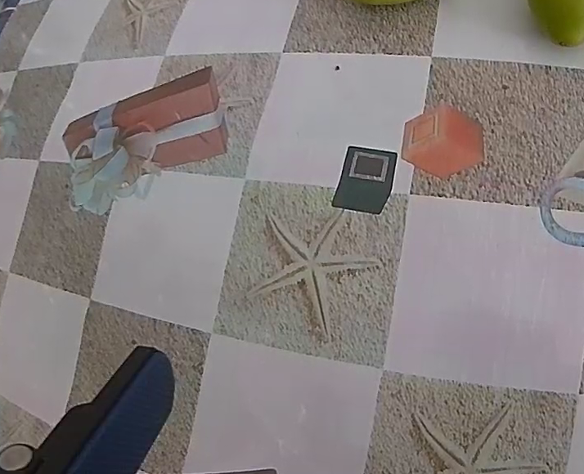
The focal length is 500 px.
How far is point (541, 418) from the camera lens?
0.139 metres

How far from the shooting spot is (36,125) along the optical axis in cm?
26.0

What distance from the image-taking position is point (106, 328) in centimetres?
20.5

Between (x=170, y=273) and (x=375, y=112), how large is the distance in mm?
103

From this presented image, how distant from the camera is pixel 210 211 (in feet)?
0.659

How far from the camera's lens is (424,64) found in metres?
0.187

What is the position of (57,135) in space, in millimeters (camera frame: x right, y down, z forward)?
(-129, -52, 249)

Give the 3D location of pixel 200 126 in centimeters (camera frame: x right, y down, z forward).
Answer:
(-4.1, -4.8, 21.4)

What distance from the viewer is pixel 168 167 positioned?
0.703ft

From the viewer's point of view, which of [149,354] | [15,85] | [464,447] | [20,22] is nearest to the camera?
[149,354]

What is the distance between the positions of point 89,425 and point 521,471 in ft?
0.418

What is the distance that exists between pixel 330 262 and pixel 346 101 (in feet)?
0.213

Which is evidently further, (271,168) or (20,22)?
(20,22)

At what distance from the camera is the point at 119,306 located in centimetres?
20.5

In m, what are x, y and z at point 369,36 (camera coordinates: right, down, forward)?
(0.031, -0.085, 0.199)

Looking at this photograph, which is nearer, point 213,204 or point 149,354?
point 149,354

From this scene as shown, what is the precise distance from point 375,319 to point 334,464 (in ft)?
0.171

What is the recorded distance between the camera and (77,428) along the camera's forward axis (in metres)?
0.082

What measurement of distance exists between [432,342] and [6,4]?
391mm

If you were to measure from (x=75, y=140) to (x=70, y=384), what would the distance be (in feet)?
0.396

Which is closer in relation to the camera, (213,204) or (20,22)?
(213,204)

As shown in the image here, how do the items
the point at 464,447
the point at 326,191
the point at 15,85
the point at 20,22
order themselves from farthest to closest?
the point at 20,22 > the point at 15,85 > the point at 326,191 > the point at 464,447

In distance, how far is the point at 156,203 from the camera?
0.211 m
